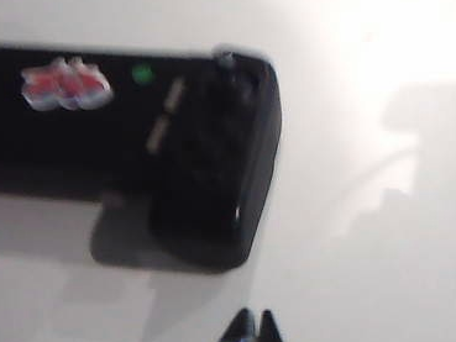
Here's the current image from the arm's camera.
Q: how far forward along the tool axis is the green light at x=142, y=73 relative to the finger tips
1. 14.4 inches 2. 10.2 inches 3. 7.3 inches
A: 3
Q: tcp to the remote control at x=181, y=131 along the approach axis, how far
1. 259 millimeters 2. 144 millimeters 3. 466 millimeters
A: 2
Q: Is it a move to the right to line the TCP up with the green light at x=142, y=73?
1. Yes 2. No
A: 2
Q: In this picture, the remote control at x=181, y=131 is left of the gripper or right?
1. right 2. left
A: 2
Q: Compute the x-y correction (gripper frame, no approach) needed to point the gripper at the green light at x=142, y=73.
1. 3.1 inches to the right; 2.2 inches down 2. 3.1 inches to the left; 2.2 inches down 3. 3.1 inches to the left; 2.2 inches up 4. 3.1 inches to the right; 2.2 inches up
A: 2
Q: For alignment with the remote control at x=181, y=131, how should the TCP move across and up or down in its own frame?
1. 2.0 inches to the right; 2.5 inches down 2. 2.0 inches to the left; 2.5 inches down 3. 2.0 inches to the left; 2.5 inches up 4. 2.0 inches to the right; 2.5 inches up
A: 2
